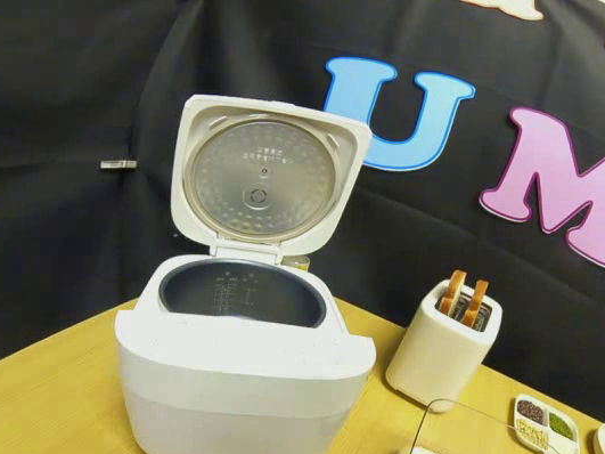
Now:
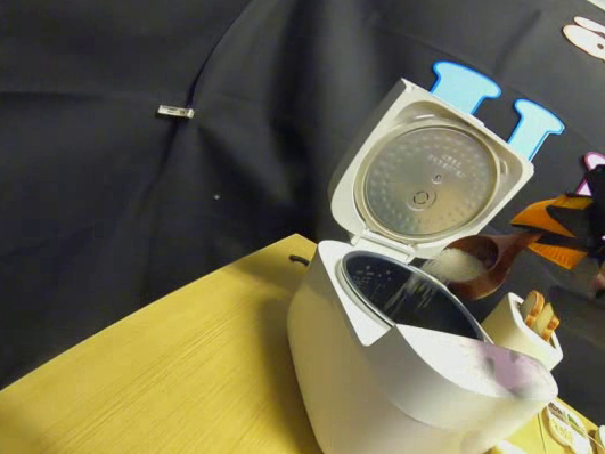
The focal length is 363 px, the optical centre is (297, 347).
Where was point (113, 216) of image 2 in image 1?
[83, 261]
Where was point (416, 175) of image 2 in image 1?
[240, 174]
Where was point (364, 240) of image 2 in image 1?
[221, 248]
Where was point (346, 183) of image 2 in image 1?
[177, 197]
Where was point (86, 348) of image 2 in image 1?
[9, 362]
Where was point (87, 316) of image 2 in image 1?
hidden
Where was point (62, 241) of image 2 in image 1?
[42, 286]
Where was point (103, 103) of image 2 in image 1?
[50, 169]
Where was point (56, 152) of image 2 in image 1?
[20, 215]
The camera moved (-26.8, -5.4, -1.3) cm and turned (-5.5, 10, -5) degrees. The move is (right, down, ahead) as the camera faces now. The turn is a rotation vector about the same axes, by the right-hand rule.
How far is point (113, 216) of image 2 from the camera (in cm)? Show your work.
Match in image 1: (83, 261)
Lens distortion: too large to triangulate
Depth by eye ≈ 72.7 cm
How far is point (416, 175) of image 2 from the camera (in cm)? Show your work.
Match in image 1: (240, 174)
Lens distortion: too large to triangulate
Depth by eye ≈ 39.3 cm
